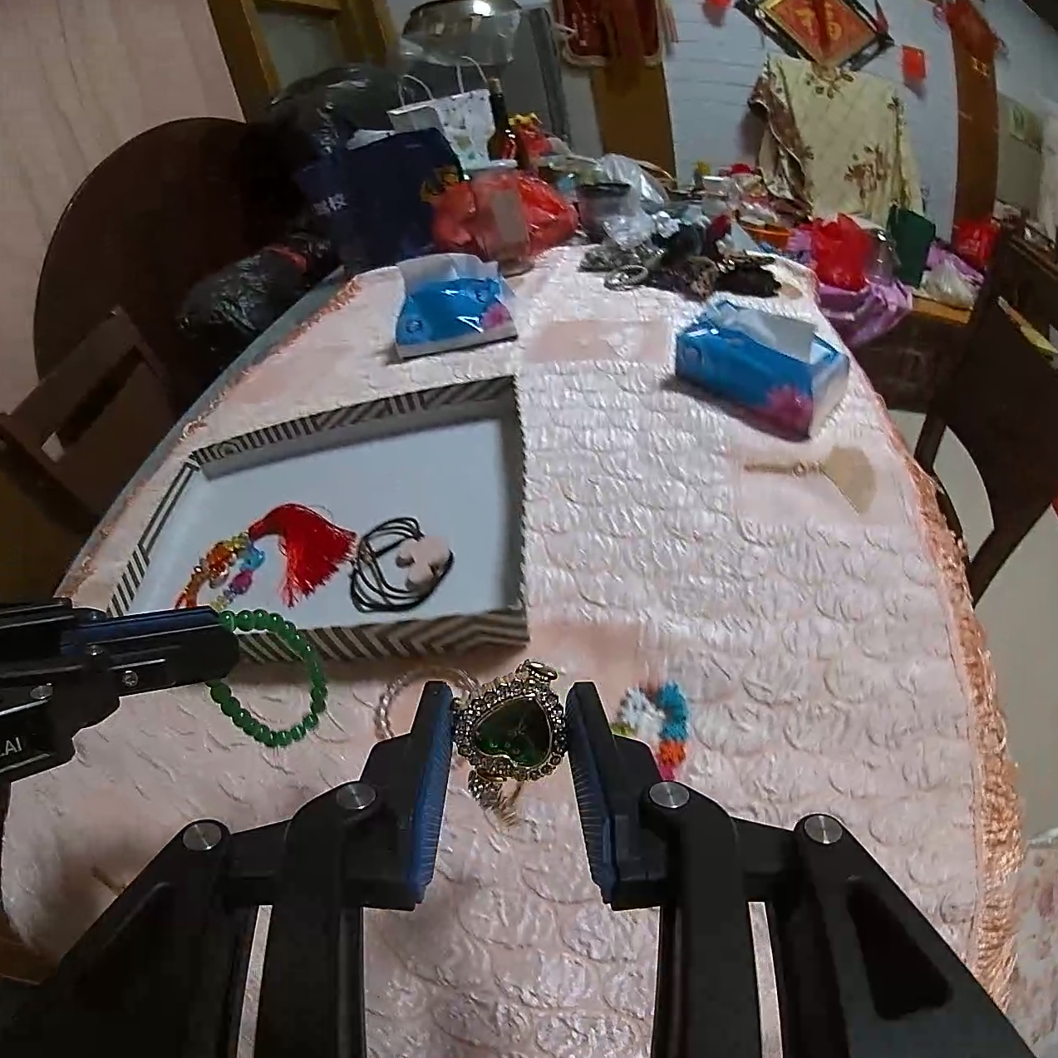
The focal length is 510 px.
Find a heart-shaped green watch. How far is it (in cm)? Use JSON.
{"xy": [514, 730], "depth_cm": 11.5}
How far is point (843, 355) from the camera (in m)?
0.330
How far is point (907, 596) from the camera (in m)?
0.242
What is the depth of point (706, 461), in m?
0.344
